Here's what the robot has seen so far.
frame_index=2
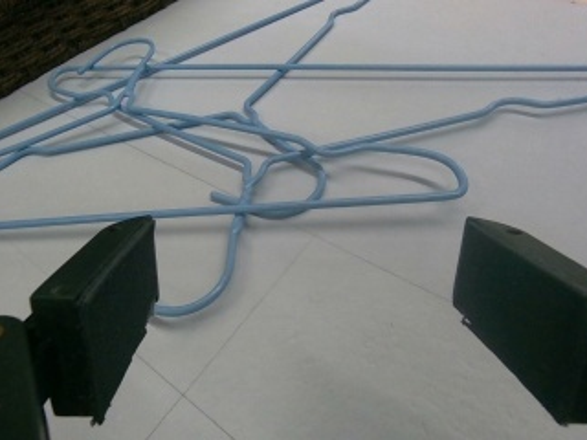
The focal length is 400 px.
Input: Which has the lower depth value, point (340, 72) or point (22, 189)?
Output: Point (22, 189) is in front.
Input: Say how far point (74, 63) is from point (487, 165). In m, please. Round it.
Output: Best guess: 0.34 m.
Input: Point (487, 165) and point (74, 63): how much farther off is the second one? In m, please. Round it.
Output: Point (74, 63) is farther by 0.12 m.
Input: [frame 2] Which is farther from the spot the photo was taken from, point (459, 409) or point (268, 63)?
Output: Point (268, 63) sits farther back.
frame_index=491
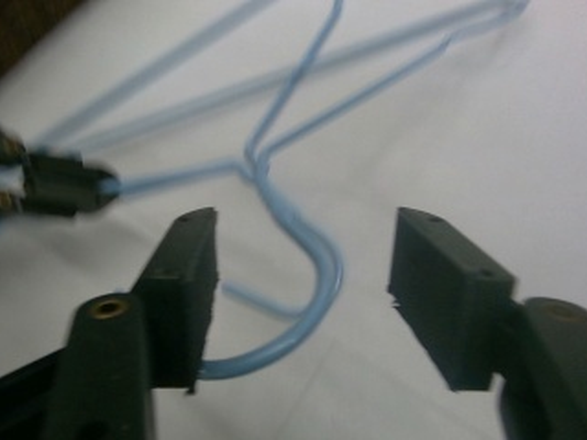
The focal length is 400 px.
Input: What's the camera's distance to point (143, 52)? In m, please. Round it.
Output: Around 0.28 m.
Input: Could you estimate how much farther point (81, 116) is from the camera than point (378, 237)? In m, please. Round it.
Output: Close to 0.05 m.
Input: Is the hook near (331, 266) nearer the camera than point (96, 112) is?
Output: Yes
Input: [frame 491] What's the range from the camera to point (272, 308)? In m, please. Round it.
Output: The camera is 0.20 m from point (272, 308).
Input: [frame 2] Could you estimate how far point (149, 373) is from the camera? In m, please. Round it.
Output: 0.16 m, roughly.
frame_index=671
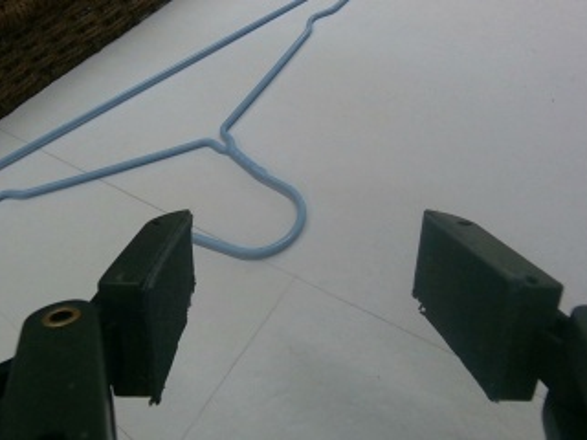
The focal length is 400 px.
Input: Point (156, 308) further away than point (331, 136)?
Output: No
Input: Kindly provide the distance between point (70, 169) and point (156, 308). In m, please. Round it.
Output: roughly 0.23 m
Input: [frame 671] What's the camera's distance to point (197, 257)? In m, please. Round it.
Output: The depth is 0.20 m.
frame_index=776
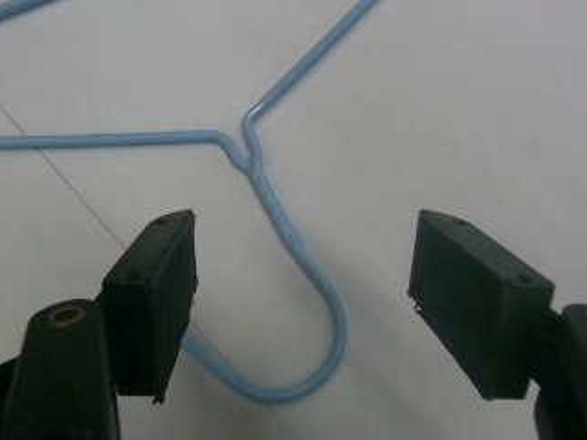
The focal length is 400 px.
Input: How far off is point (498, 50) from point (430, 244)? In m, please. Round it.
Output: Best guess: 0.13 m.
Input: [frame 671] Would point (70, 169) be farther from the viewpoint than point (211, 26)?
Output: No
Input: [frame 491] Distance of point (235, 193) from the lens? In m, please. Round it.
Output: Roughly 0.23 m from the viewpoint.
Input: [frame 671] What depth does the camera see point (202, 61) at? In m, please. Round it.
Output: Maybe 0.32 m.
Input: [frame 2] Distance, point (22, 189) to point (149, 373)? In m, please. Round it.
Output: Around 0.16 m.
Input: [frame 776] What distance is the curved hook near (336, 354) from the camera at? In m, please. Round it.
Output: 0.14 m.
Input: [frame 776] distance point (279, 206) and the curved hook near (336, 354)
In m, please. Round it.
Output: My estimate is 0.06 m.
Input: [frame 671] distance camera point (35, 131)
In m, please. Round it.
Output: 0.30 m or so.
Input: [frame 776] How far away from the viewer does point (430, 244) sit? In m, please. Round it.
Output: It's roughly 0.09 m from the lens.
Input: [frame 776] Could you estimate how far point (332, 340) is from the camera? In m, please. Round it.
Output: It's roughly 0.14 m from the lens.
